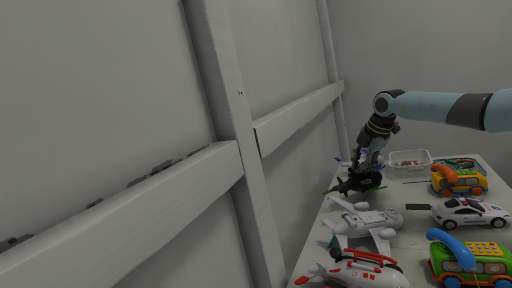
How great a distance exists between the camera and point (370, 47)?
1.605 meters

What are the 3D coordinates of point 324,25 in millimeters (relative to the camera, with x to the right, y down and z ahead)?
(356, -615, 1443)

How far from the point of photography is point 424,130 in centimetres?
160.9

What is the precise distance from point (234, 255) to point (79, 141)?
344 millimetres

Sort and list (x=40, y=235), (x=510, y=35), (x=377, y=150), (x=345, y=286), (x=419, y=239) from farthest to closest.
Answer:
1. (x=510, y=35)
2. (x=377, y=150)
3. (x=419, y=239)
4. (x=345, y=286)
5. (x=40, y=235)

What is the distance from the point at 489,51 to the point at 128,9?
5.634ft

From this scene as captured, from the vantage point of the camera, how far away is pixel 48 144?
26.0cm

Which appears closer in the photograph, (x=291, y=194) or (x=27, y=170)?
(x=27, y=170)

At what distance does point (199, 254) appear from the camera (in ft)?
1.417

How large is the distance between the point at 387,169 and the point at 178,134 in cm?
91.3

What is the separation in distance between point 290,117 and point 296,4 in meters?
0.588

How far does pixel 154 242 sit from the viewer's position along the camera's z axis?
0.305 m

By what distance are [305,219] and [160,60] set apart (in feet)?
2.291

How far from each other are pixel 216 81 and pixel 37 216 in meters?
0.310

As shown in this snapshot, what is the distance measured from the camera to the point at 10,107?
0.237 metres

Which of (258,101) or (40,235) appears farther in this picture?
(258,101)

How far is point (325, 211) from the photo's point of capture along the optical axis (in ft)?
2.823

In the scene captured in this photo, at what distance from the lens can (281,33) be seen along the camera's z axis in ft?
2.926

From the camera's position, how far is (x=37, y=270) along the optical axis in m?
0.207

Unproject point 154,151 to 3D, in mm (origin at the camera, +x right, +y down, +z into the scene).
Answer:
(-136, 10, 373)

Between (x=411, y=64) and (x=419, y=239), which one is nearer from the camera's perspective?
(x=419, y=239)

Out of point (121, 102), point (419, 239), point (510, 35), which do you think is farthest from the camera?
point (510, 35)

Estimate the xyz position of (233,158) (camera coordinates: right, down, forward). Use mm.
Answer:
(-38, 25, 471)
